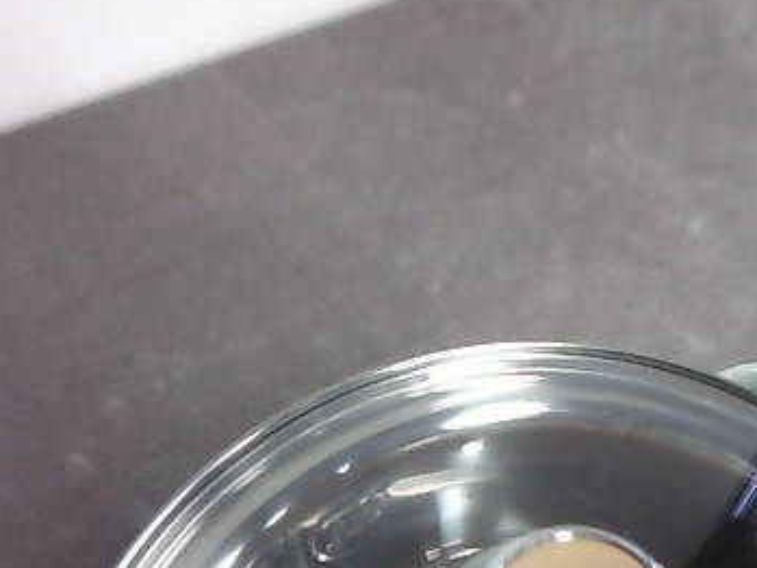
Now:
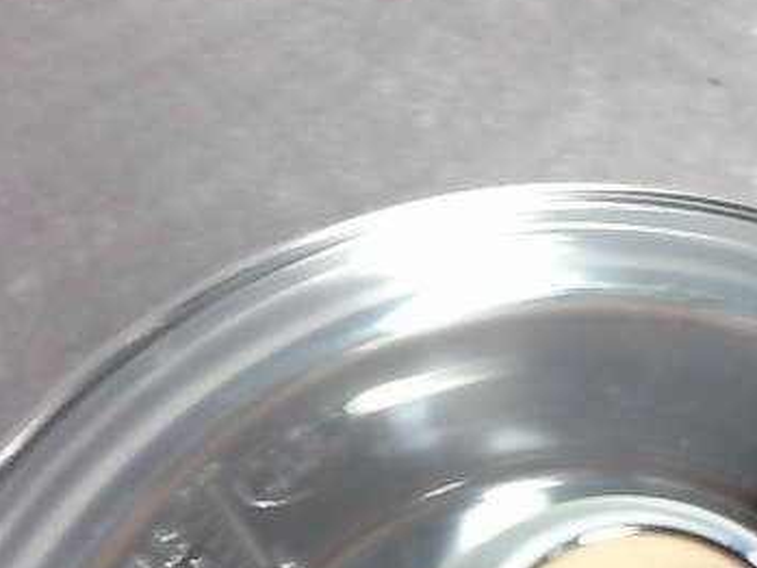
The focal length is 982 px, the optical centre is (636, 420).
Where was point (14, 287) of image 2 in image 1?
[105, 407]
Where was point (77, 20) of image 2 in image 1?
[161, 205]
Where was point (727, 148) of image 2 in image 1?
[667, 315]
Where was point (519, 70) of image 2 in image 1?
[507, 252]
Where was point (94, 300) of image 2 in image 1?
[168, 419]
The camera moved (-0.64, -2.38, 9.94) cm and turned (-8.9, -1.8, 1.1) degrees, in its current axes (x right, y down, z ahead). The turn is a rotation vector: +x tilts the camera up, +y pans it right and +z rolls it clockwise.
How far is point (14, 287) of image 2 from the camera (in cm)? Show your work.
In image 1: (105, 407)
Lens distortion: small
Corrected for the turn = (105, 407) rotated by (8.9, 1.8, -1.1) degrees = (136, 264)
Parallax in x = 136 - 14 = 122 px
Pixels from centre = 136 - 636 = -500 px
Depth = (focal length · move right - pixels from centre · move ahead) / parallax = (982 · (-0.64) - (-500) · 9.94) / 122 = (-628.48 - (-4970)) / 122 = 4341.52 / 122 = 35.6 cm
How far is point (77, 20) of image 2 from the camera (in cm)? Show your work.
In image 1: (161, 205)
Lens distortion: small
Corrected for the turn = (161, 205) rotated by (8.9, 1.8, -1.1) degrees = (172, 52)
Parallax in x = 172 - 77 = 95 px
Pixels from centre = 172 - 636 = -464 px
Depth = (focal length · move right - pixels from centre · move ahead) / parallax = (982 · (-0.64) - (-464) · 9.94) / 95 = (-628.48 - (-4612.16)) / 95 = 3983.68 / 95 = 41.9 cm
